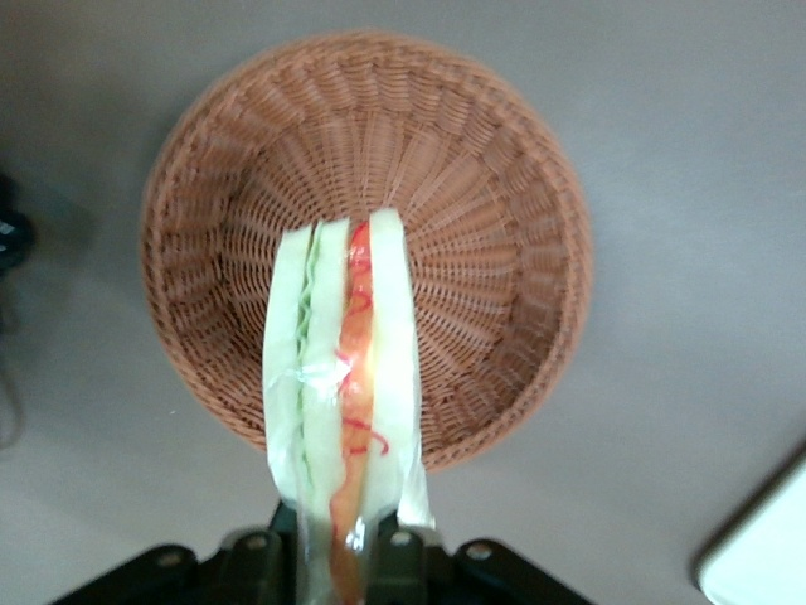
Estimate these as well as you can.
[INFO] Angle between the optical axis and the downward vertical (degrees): 17
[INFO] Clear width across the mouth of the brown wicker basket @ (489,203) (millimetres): 267
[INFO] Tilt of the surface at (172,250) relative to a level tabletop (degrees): 59
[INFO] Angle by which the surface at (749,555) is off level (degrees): 3
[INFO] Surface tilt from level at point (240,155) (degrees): 56
